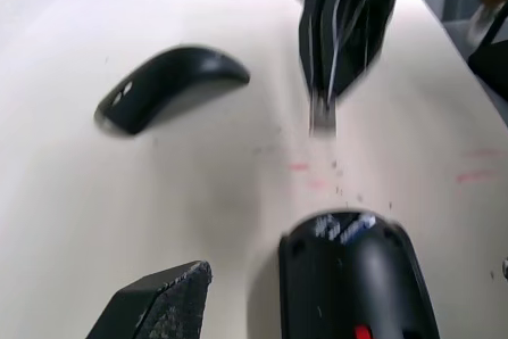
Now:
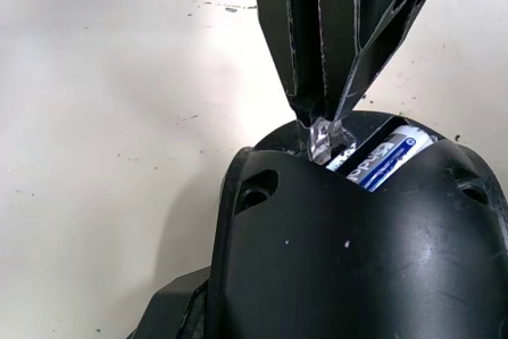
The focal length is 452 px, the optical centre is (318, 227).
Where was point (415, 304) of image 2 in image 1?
[364, 280]
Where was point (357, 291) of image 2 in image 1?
[338, 278]
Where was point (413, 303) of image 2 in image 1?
[363, 280]
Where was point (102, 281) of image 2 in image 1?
[212, 303]
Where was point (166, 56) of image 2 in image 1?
[227, 188]
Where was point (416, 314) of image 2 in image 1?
[364, 284]
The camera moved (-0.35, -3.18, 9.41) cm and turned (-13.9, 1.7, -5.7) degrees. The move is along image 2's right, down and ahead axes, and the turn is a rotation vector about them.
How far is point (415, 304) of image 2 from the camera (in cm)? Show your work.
In image 1: (364, 280)
Lens distortion: small
Corrected for the turn = (364, 280) rotated by (13.9, -1.7, 5.7) degrees = (350, 174)
Parallax in y = 174 − 304 = -130 px
Pixels from centre = 174 − 227 = -53 px
Depth = (focal length × move down − pixels from centre × move ahead) / parallax = (452 × (-3.18) − (-53) × 9.41) / (-130) = (-1437.36 − (-498.73)) / (-130) = -938.63 / (-130) = 7.2 cm
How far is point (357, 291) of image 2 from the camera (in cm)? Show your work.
In image 1: (338, 278)
Lens distortion: small
Corrected for the turn = (338, 278) rotated by (13.9, -1.7, 5.7) degrees = (325, 169)
Parallax in y = 169 − 291 = -122 px
Pixels from centre = 169 − 227 = -58 px
Depth = (focal length × move down − pixels from centre × move ahead) / parallax = (452 × (-3.18) − (-58) × 9.41) / (-122) = (-1437.36 − (-545.78)) / (-122) = -891.58 / (-122) = 7.3 cm
